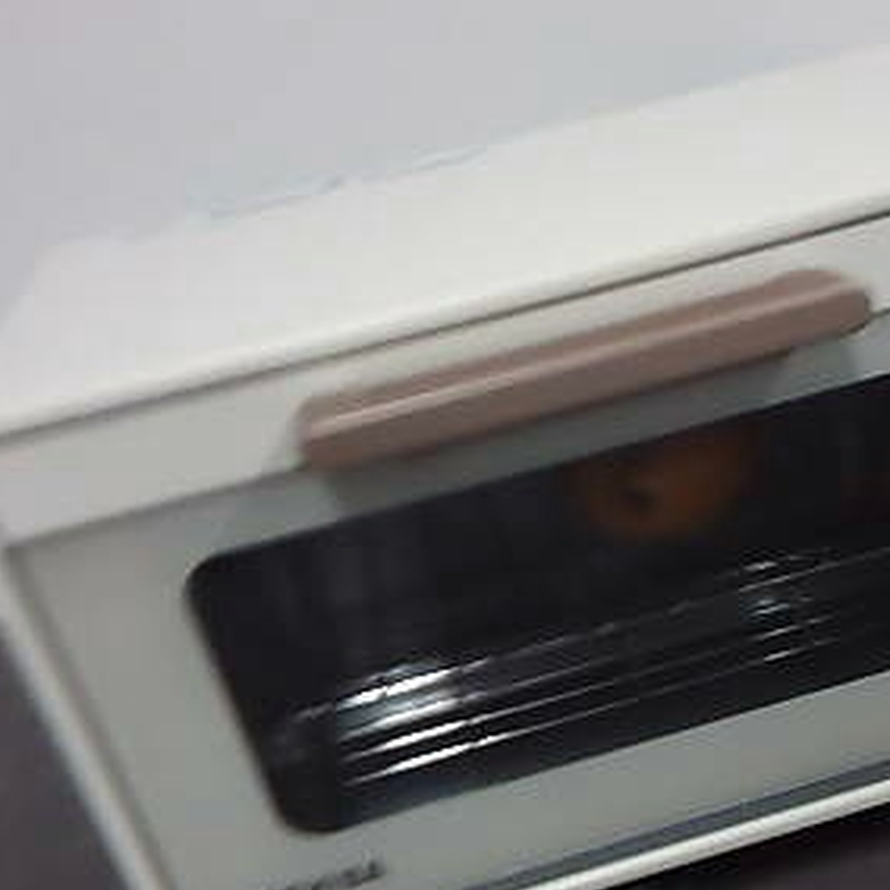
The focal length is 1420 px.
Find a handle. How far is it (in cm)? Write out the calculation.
Position in the image: (454, 404)
Edges: (304, 442), (866, 293)
Span in the image = √((866 - 304)² + (442 - 293)²) = 581 px
True span ≈ 13.3 cm
Distance from the camera = focal length · true span / span in the image = 1420 · 13.3 / 581 = 32.5 cm
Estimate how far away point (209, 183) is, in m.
0.69
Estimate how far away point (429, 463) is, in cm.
35.7
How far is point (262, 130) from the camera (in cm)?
68.9
